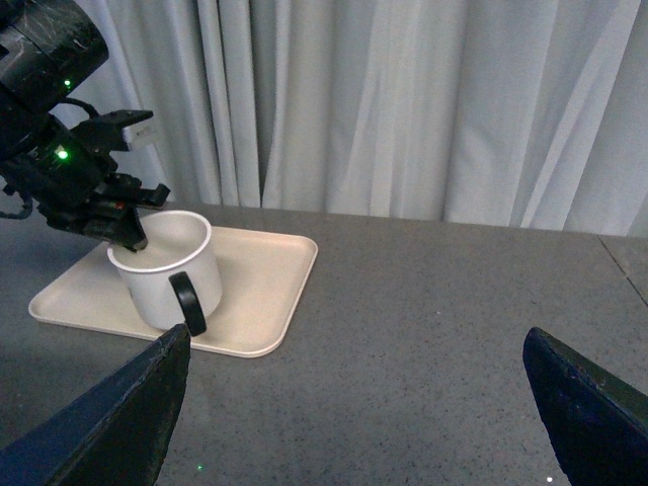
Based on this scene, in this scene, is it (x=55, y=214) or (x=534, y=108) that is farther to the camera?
(x=534, y=108)

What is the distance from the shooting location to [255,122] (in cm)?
61.4

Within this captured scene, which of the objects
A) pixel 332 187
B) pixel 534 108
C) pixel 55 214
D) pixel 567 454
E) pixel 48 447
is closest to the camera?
pixel 48 447

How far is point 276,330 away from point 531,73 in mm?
420

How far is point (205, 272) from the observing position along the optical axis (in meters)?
0.399

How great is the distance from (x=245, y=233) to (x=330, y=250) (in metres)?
0.131

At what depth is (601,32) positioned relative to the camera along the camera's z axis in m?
0.436

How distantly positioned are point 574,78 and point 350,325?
390 millimetres

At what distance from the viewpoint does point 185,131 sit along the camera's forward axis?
648 mm

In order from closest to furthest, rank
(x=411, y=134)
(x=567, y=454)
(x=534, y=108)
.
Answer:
(x=567, y=454), (x=534, y=108), (x=411, y=134)

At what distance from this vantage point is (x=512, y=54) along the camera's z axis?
0.470 meters

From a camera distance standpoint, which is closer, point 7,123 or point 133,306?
point 7,123

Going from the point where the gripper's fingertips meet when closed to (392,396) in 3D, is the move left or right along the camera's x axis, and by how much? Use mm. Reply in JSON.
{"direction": "right", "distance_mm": 54}

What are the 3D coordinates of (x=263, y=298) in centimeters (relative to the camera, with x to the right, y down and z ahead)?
(-7.3, 6.0, 48.4)

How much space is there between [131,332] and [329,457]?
0.818 ft

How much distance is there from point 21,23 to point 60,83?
3.8 cm

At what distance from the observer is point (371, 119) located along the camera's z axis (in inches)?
21.68

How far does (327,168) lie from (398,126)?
0.127m

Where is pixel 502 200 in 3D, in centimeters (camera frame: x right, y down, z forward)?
(26.3, -6.9, 59.2)

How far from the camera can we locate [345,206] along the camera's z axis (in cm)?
65.4

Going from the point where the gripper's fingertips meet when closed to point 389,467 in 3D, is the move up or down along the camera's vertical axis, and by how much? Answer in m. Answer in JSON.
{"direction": "down", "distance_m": 0.146}

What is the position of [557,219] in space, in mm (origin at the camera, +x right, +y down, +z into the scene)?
(347, -43, 596)

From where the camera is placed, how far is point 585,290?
0.493 m

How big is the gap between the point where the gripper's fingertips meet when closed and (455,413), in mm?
295

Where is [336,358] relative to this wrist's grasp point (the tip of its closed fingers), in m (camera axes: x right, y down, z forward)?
(0.004, 0.088, 0.301)

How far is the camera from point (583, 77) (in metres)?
0.464

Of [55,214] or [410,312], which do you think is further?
[410,312]
